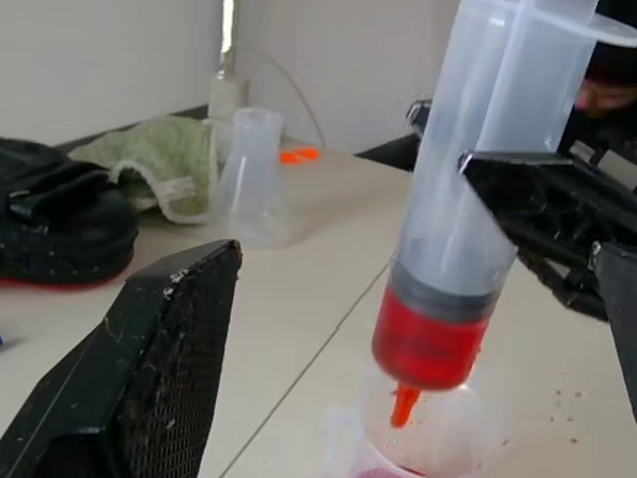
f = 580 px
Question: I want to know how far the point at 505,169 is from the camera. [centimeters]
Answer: Approx. 16.2 cm

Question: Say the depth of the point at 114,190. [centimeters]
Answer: Approx. 52.9 cm

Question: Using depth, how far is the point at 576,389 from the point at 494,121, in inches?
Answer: Approx. 14.2 in

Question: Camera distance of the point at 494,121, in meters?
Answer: Approx. 0.163 m

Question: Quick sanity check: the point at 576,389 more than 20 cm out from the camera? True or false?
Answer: True

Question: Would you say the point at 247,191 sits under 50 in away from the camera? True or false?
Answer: True

